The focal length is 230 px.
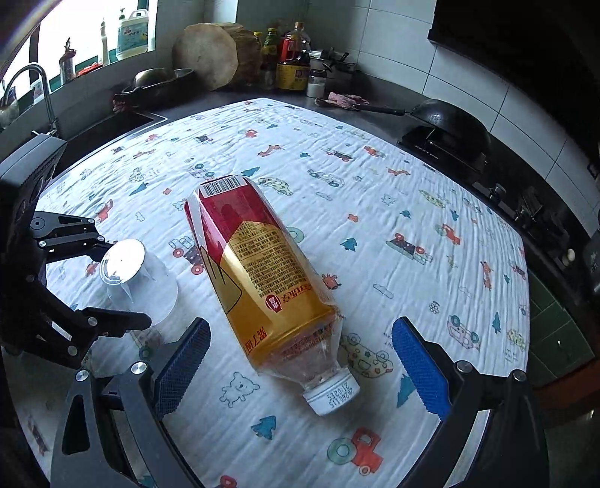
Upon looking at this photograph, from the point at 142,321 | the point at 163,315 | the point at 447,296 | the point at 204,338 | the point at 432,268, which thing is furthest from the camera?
the point at 432,268

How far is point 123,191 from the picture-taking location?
0.253 m

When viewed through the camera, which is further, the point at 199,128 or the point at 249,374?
the point at 199,128

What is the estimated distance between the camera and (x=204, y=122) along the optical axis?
41.9 centimetres

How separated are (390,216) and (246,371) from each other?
240 mm

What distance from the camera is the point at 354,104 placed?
639 millimetres

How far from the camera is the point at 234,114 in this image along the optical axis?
0.458m

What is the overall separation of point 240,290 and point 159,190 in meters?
0.229

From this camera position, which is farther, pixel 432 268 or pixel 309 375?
pixel 432 268

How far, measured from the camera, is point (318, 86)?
25.77 inches

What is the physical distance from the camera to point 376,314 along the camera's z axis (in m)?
0.189

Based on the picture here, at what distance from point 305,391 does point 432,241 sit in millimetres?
243

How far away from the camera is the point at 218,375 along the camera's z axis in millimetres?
142

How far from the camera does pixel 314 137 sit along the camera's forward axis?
39.9cm

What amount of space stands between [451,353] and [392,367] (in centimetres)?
7.0

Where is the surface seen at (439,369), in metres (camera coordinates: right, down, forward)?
(0.051, 0.042, 0.065)

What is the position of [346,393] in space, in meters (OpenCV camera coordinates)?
(0.025, 0.072, 0.104)

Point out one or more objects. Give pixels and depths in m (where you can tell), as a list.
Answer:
- sink (108, 124)
- round chopping block (208, 57)
- wok (447, 122): 0.500 m
- bottle (262, 281): 0.122 m
